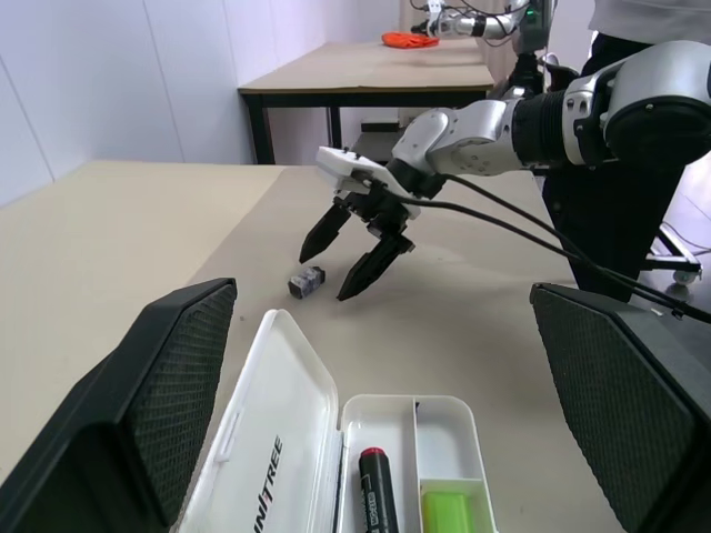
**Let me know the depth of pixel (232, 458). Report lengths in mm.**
~181 mm

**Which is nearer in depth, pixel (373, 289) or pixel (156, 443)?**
pixel (156, 443)

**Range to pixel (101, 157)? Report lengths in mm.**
~812 mm

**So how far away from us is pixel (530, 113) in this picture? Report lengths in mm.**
~345 mm

